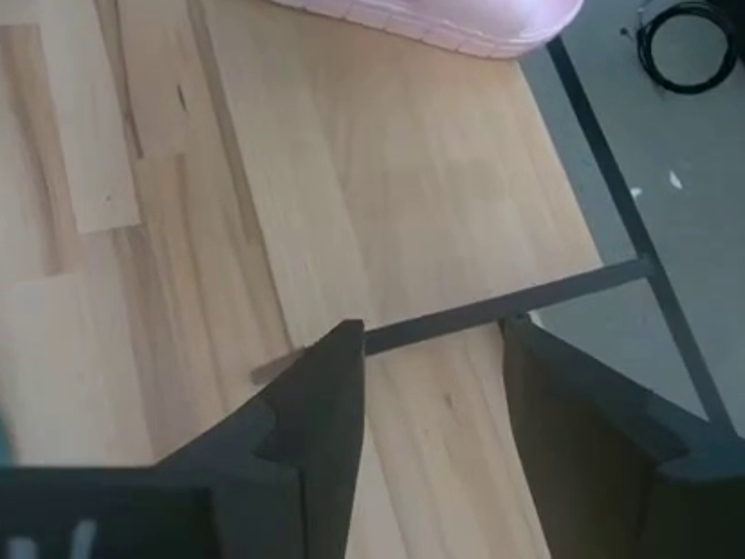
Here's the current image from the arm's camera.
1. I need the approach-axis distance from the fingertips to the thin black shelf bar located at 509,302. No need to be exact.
I'd say 20 cm.
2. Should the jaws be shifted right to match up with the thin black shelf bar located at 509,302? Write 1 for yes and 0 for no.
1
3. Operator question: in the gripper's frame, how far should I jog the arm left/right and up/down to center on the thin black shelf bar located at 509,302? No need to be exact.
The gripper should go 6 cm right and 10 cm down.
